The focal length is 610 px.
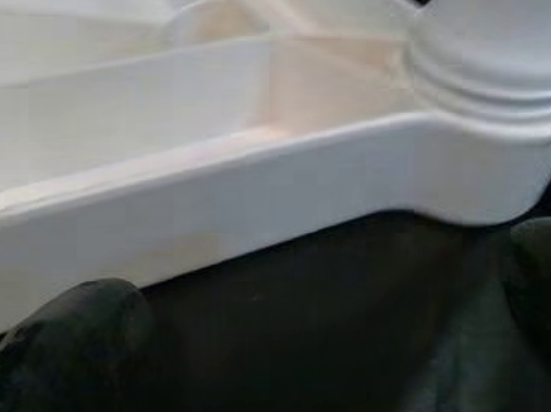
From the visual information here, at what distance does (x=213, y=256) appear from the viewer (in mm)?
150

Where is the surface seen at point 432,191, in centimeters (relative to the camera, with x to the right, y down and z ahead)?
(4.3, -0.4, 16.5)

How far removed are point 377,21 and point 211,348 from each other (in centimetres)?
11.5

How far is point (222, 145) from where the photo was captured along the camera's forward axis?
17.9 cm

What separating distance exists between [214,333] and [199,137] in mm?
61

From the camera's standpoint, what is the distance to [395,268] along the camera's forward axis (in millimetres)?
162

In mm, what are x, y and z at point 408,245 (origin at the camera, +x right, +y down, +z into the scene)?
(37, 11, 167)

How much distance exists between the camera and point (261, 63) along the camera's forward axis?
186mm

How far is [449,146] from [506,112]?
16 millimetres

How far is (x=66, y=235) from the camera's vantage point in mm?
121

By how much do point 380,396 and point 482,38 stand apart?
3.43 inches

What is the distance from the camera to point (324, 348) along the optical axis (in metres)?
0.14

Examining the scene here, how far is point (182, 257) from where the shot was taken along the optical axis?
145mm

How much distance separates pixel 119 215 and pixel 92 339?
47 millimetres

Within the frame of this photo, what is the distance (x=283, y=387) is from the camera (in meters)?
0.13

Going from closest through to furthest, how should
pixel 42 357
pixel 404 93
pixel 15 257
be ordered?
pixel 42 357, pixel 15 257, pixel 404 93

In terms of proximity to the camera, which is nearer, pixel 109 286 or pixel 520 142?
pixel 109 286

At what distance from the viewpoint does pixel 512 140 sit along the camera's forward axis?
15.2 centimetres

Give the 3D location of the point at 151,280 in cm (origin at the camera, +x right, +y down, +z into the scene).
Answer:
(-3.0, 1.8, 14.6)

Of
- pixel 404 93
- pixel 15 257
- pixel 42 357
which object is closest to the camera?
pixel 42 357

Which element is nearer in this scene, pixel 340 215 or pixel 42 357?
pixel 42 357

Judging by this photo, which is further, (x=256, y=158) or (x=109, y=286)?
(x=256, y=158)

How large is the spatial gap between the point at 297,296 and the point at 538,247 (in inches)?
2.84
